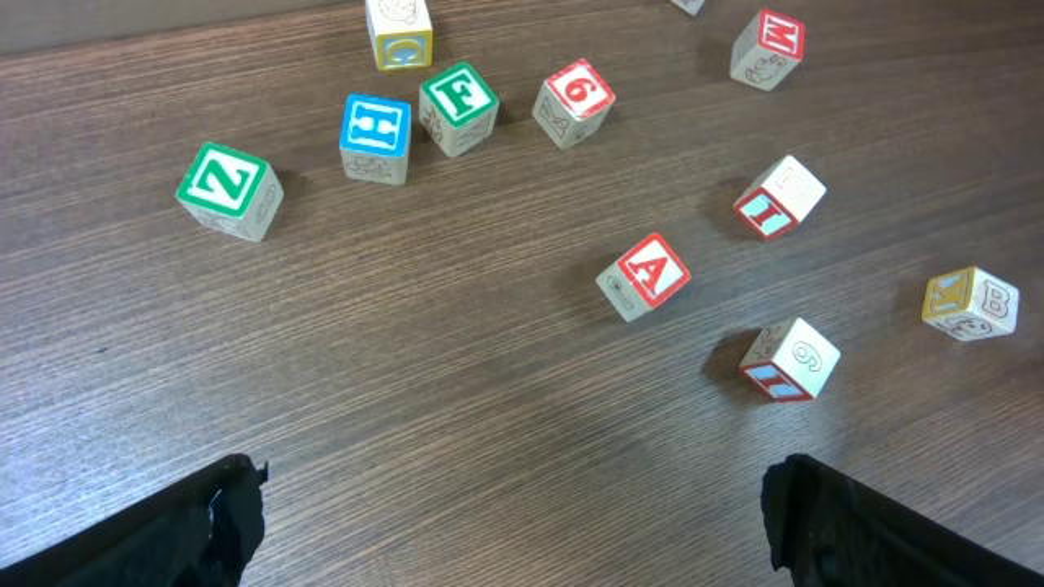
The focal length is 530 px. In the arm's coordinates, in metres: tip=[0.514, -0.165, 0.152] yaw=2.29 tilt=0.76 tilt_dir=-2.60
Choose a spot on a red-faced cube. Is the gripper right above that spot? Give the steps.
Red-faced cube: pixel (575, 98)
Going straight down, the gripper lands at: (460, 463)
Error right in the picture ~ 0.048 m
Error up in the picture ~ 0.180 m
Picture right, in the arm's axes = (cos(yaw), sin(yaw)) = (cos(2.29), sin(2.29)) = (-0.659, 0.752)
Picture up, in the arm's axes = (-sin(yaw), cos(yaw)) = (-0.752, -0.659)
Move = error right * picture right + error up * picture up = 0.048 * (-0.659, 0.752) + 0.180 * (-0.752, -0.659) = (-0.167, -0.083) m
Goal = tip + move = (0.514, -0.165) + (-0.167, -0.083) = (0.347, -0.248) m
Distance to move = sqrt((-0.167)**2 + (-0.083)**2) = 0.186 m
Lined up (within 0.02 m)? 0.186 >= 0.02, so no
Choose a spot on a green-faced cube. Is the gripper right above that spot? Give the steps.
Green-faced cube: pixel (459, 98)
Going straight down, the gripper lands at: (460, 463)
Error right in the picture ~ -0.011 m
Error up in the picture ~ 0.171 m
Picture right, in the arm's axes = (cos(yaw), sin(yaw)) = (cos(2.29), sin(2.29)) = (-0.659, 0.752)
Picture up, in the arm's axes = (-sin(yaw), cos(yaw)) = (-0.752, -0.659)
Move = error right * picture right + error up * picture up = -0.011 * (-0.659, 0.752) + 0.171 * (-0.752, -0.659) = (-0.121, -0.121) m
Goal = tip + move = (0.514, -0.165) + (-0.121, -0.121) = (0.393, -0.286) m
Distance to move = sqrt((-0.121)**2 + (-0.121)**2) = 0.171 m
Lined up (within 0.02 m)? 0.171 >= 0.02, so no
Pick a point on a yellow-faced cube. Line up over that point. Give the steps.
Yellow-faced cube: pixel (403, 41)
Going straight down, the gripper lands at: (460, 463)
Error right in the picture ~ -0.041 m
Error up in the picture ~ 0.207 m
Picture right, in the arm's axes = (cos(yaw), sin(yaw)) = (cos(2.29), sin(2.29)) = (-0.659, 0.752)
Picture up, in the arm's axes = (-sin(yaw), cos(yaw)) = (-0.752, -0.659)
Move = error right * picture right + error up * picture up = -0.041 * (-0.659, 0.752) + 0.207 * (-0.752, -0.659) = (-0.129, -0.167) m
Goal = tip + move = (0.514, -0.165) + (-0.129, -0.167) = (0.385, -0.332) m
Distance to move = sqrt((-0.129)**2 + (-0.167)**2) = 0.211 m
Lined up to begin with (within 0.02 m)? 0.211 >= 0.02, so no
